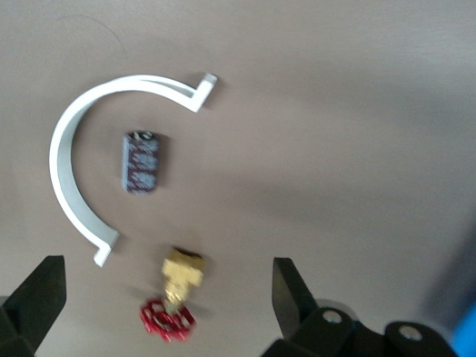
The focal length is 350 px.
(1) As the frame is displayed, does the brass valve at 174,298 sit down or up from the white curved clip at 72,185?
Solution: Down
(2) If the goal is to move the gripper toward the white curved clip at 72,185, is the correct sideways direction left or right?
Solution: Left
(3) Horizontally in the image, is the white curved clip at 72,185 on the left or the right of the brass valve at 174,298?
Solution: Left
